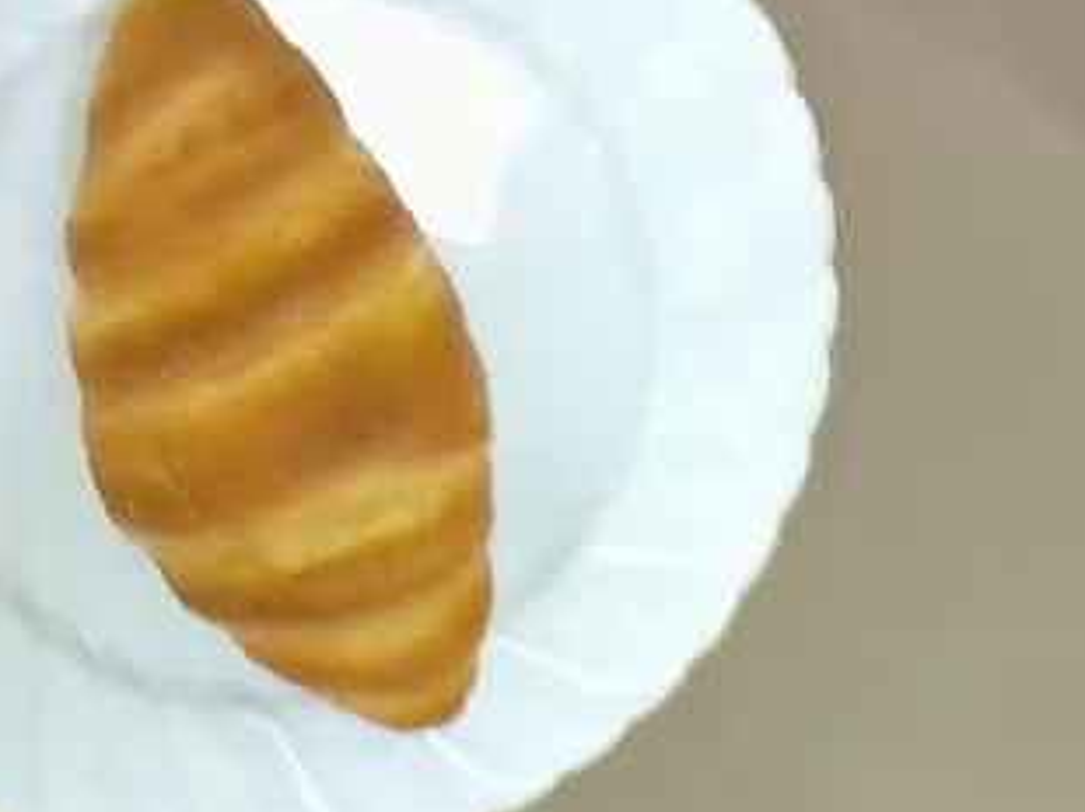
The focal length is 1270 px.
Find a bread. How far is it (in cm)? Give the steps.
Pixel: (274, 355)
Endpoints: (83, 381), (464, 325)
Span in the image = sqrt((464 - 83)^2 + (381 - 325)^2) = 385 px
Actual span ≈ 6.4 cm
Depth = focal length * actual span / span in the image = 1270 * 6.4 / 385 = 21.1 cm
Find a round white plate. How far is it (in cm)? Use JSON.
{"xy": [561, 75], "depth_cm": 22.2}
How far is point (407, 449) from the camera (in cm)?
20.3
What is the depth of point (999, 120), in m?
0.259
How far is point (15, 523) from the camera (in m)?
0.231
